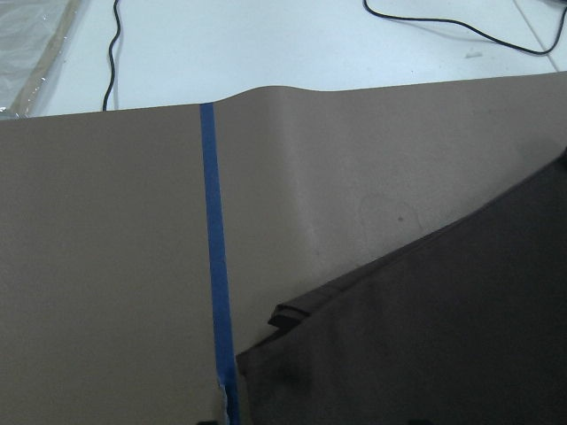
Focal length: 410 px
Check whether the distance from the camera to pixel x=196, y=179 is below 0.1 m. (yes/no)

No.

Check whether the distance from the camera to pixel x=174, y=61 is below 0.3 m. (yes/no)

No.

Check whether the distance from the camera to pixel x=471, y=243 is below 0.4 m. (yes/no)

Yes.

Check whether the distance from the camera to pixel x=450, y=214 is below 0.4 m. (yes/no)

Yes.

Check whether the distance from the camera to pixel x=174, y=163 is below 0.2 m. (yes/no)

No.

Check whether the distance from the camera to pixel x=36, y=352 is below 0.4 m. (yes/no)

Yes.

